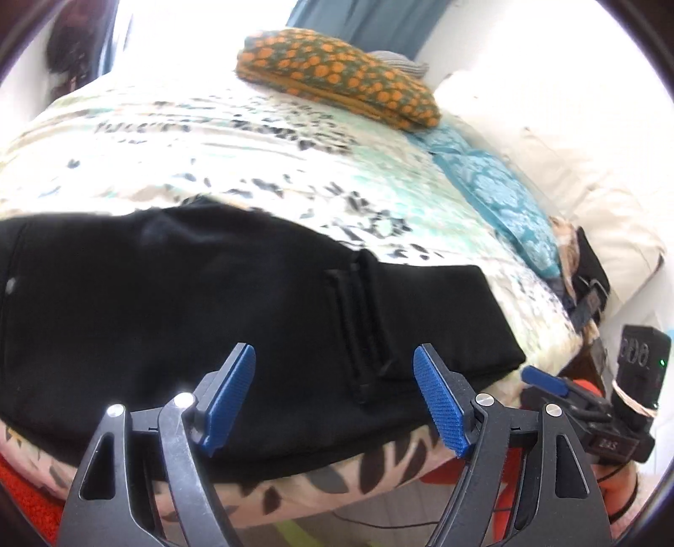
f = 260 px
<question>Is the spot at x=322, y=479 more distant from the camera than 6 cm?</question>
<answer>yes</answer>
